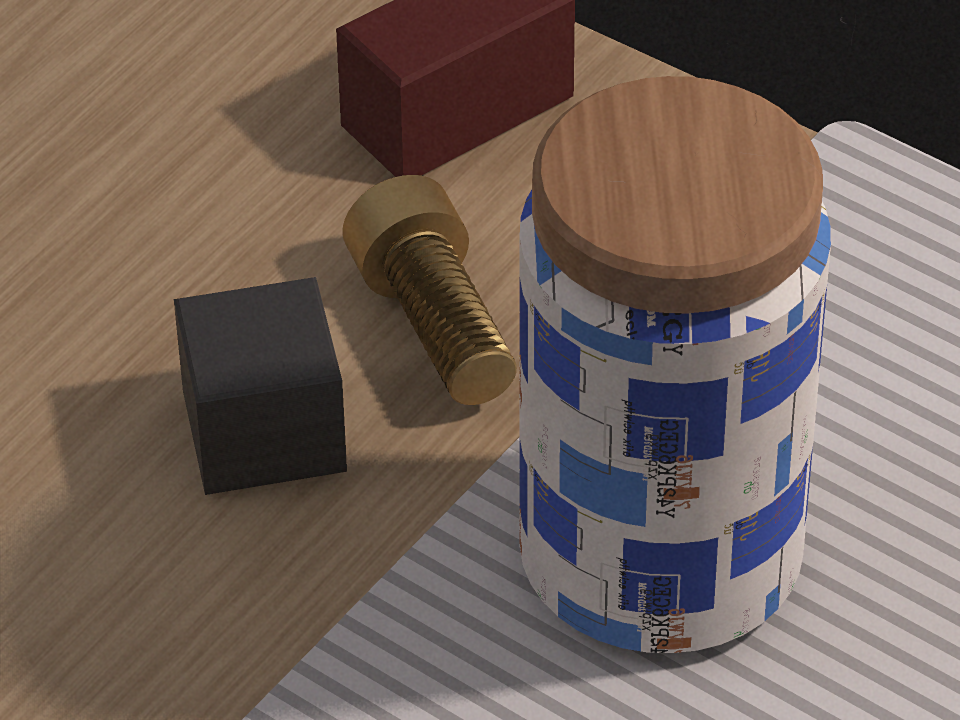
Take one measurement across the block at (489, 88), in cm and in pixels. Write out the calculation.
Real size ~ 6.9 cm
Edges: (339, 88), (573, 88)
Apparent size = 573 - 339 = 234 px
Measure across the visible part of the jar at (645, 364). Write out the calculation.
Real size ~ 7.1 cm
Edges: (520, 364), (819, 364)
Apparent size = 819 - 520 = 299 px
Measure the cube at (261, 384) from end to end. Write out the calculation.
Real size ~ 5.1 cm
Edges: (246, 288), (278, 482)
Apparent size = sqrt((278 - 246)**2 + (482 - 288)**2) = 197 px
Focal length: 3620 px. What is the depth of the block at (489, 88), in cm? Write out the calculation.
Distance from the camera = focal length * real size / apparent size = 3620 * 6.9 / 234 = 106.7 cm
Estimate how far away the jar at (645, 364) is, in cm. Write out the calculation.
Distance from the camera = focal length * real size / apparent size = 3620 * 7.1 / 299 = 86.0 cm
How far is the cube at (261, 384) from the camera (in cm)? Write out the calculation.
Distance from the camera = focal length * real size / apparent size = 3620 * 5.1 / 197 = 93.7 cm
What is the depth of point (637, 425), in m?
0.837
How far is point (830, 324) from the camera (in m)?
0.981
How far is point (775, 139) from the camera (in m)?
0.832
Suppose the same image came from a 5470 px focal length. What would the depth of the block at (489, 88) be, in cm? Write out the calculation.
Distance from the camera = focal length * real size / apparent size = 5470 * 6.9 / 234 = 161.3 cm
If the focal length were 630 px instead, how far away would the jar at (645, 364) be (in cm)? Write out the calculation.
Distance from the camera = focal length * real size / apparent size = 630 * 7.1 / 299 = 15.0 cm
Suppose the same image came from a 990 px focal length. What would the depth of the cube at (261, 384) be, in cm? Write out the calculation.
Distance from the camera = focal length * real size / apparent size = 990 * 5.1 / 197 = 25.6 cm
